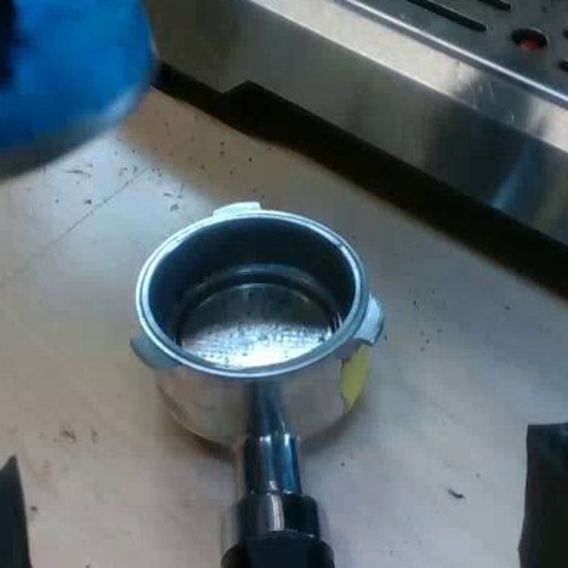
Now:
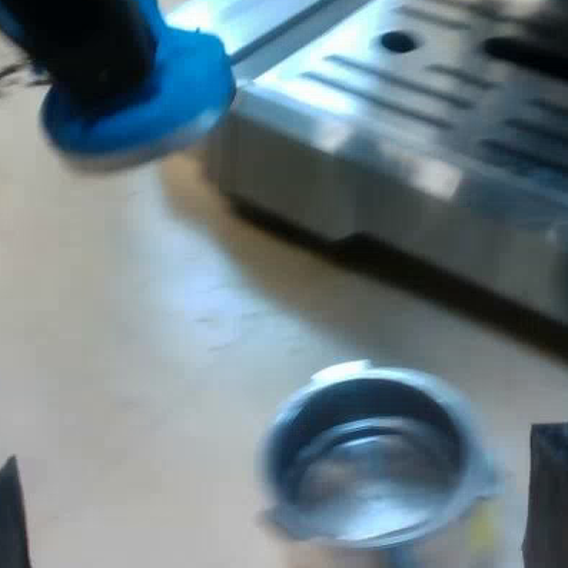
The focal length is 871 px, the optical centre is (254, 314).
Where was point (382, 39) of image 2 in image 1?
out of view
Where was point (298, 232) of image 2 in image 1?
[185, 84]
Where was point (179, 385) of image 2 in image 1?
[46, 236]
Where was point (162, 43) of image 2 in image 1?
moved
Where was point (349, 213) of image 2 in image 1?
[240, 64]
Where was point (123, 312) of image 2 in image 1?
out of view
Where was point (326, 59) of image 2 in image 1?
out of view
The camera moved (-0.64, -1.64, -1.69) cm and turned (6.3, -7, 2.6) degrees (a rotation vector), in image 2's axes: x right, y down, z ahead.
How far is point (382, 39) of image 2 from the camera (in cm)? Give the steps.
Same point in image 1: out of view, so can't triangulate
Depth ≈ 35.5 cm
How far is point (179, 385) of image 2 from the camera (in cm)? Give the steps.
Same point in image 1: (46, 236)
Lens distortion: small
Without the rotation = (46, 236) rotated by (-6.3, 7, -2.6) degrees = (155, 340)
Disparity in y = 340 − 385 = -45 px
Pixels from centre = 340 − 314 = 26 px
Depth = (focal length × move down − pixels from centre × move ahead) ÷ disparity = (871 × (-1.64) − 26 × (-1.69)) ÷ (-45) = (-1428.44 − (-43.94)) ÷ (-45) = -1384.5 ÷ (-45) = 30.8 cm
